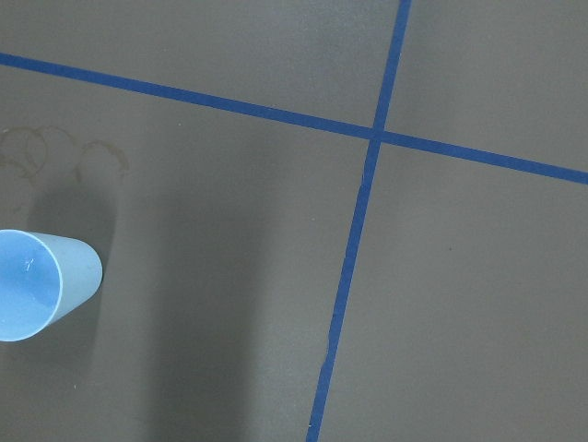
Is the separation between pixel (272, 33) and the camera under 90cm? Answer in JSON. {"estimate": true}
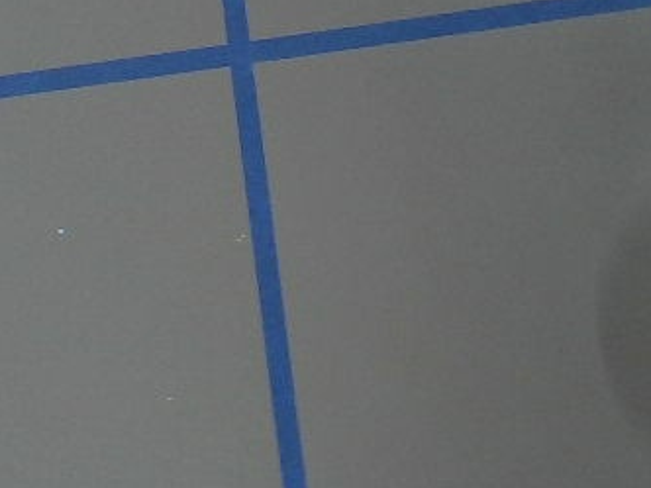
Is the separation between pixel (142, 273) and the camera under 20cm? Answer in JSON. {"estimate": false}
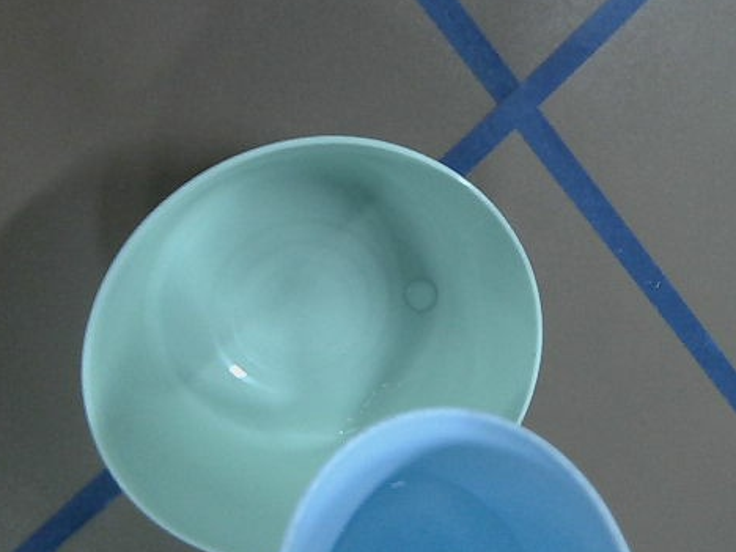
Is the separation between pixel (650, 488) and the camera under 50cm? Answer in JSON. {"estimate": true}
